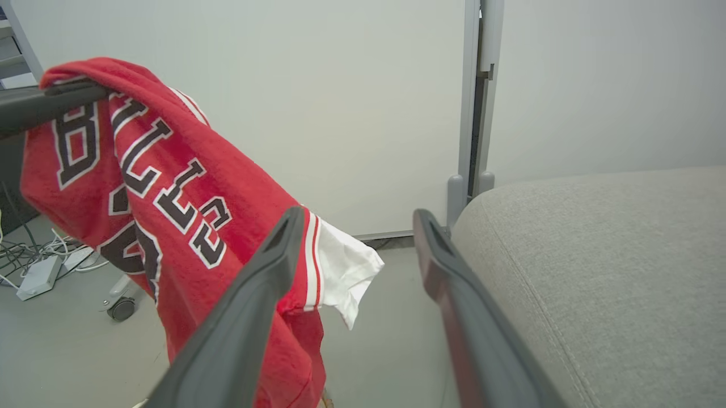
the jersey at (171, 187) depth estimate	17.3 centimeters
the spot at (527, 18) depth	54.5 centimeters
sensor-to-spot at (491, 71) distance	60.0 centimeters
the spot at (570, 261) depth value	27.3 centimeters
